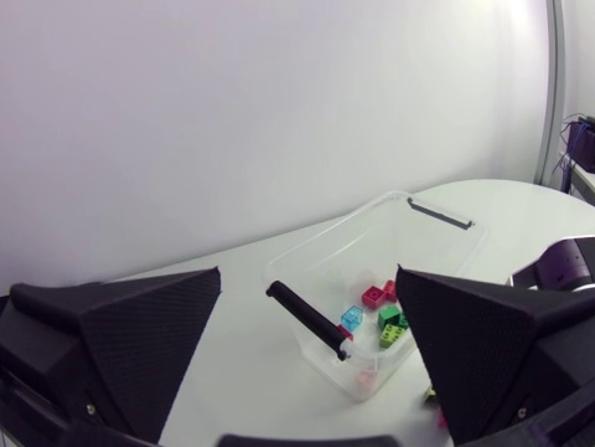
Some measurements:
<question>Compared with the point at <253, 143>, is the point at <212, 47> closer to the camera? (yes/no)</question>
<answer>Yes.</answer>
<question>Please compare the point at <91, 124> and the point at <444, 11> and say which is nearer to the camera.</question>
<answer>The point at <91, 124>.</answer>
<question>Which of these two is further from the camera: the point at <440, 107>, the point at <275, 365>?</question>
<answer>The point at <440, 107>.</answer>
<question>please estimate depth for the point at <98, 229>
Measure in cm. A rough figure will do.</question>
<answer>53 centimetres.</answer>
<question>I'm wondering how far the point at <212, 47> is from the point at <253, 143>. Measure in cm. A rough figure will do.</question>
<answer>22 centimetres.</answer>
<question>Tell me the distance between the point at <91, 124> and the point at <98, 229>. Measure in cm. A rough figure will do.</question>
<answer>24 centimetres.</answer>
